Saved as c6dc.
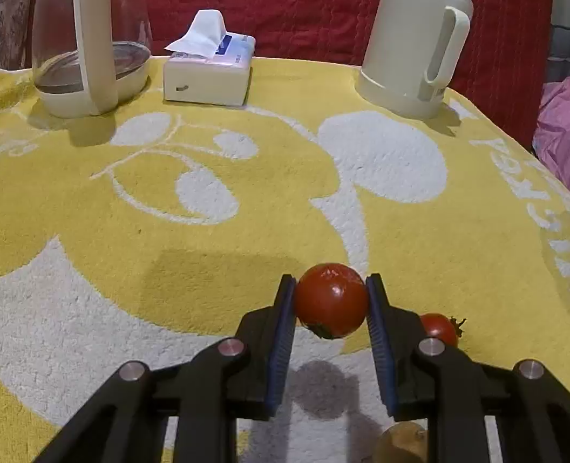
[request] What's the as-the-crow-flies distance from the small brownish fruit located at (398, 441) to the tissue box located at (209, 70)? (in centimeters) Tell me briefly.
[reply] Roughly 34.9 cm.
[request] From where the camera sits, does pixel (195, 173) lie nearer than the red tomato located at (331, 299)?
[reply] No.
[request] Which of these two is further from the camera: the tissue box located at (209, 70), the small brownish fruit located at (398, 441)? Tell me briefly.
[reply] The tissue box is deeper.
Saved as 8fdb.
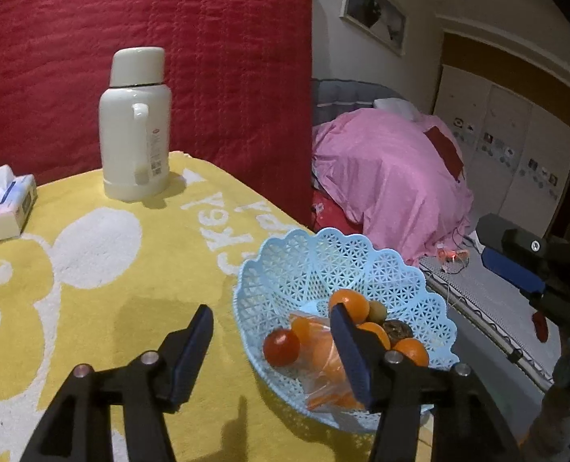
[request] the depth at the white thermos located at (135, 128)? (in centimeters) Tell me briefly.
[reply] I'd estimate 27.9 cm.
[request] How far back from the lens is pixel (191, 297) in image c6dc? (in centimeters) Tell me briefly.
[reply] Looks like 18.1 cm.
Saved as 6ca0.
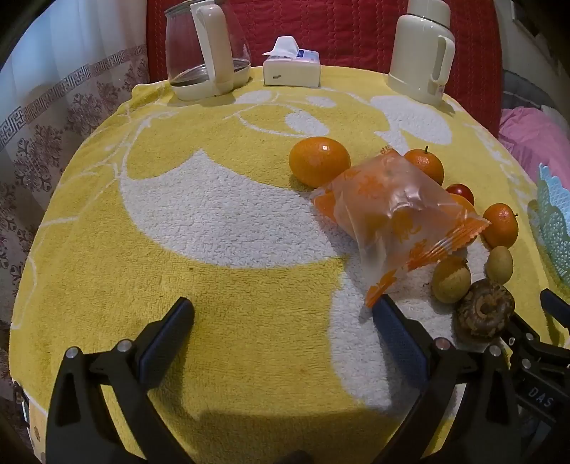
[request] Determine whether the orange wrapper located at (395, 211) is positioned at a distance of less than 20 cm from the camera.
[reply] Yes.
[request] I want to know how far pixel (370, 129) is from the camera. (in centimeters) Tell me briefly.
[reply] About 21.7 cm.
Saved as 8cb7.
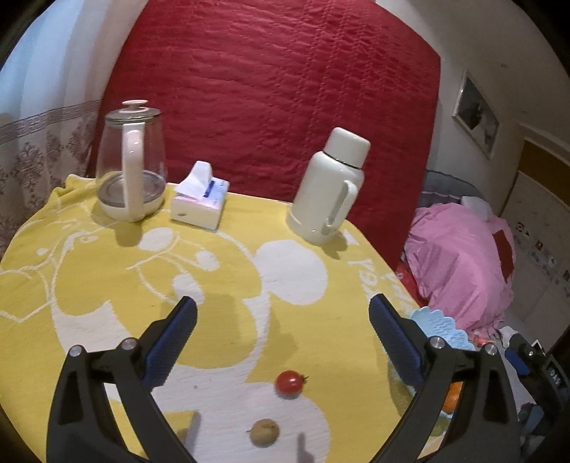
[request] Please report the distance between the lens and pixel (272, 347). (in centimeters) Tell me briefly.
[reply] 24.9 cm from the camera.
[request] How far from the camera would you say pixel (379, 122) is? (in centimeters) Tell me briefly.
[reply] About 94.8 cm.
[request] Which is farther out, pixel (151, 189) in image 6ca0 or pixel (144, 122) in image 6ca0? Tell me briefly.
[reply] I'd go with pixel (144, 122) in image 6ca0.
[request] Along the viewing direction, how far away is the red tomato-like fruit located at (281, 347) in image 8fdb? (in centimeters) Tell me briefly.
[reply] 16.0 cm.
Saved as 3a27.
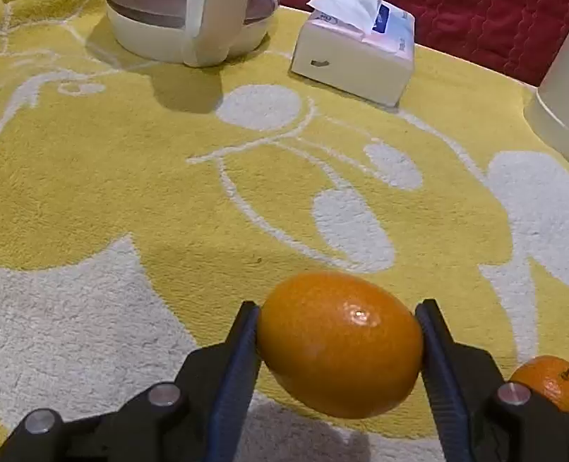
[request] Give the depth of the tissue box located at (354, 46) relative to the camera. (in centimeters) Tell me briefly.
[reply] The depth is 31.0 cm.
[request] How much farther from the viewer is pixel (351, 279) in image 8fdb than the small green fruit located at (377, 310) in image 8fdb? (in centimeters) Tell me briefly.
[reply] Depth difference is 4.1 cm.
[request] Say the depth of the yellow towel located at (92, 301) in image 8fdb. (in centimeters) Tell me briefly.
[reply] Looks like 18.8 cm.
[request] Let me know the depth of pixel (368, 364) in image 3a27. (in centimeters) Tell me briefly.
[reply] Maybe 10.3 cm.
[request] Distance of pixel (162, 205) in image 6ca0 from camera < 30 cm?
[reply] Yes.
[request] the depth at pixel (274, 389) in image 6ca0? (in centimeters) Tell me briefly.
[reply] That's 8.6 cm.
